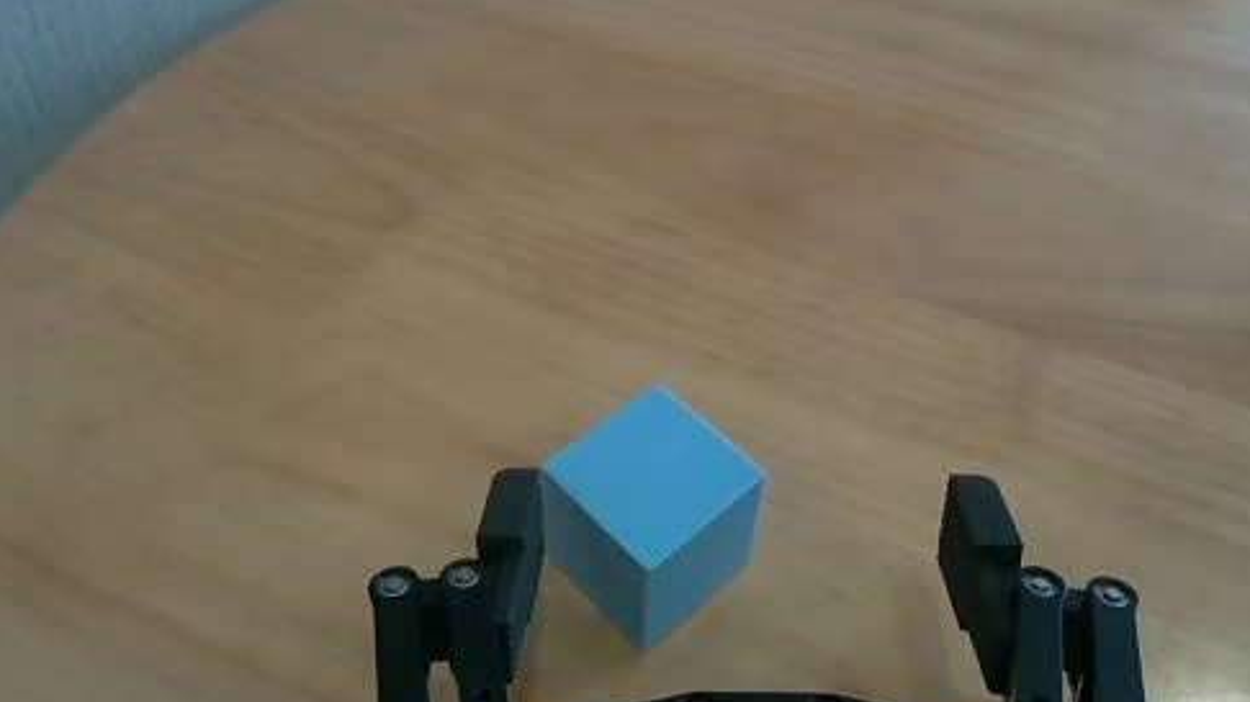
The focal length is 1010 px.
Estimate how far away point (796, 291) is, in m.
0.27
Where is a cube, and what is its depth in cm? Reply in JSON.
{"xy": [649, 510], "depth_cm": 17.9}
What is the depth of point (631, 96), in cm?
33.2
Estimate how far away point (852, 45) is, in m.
0.36
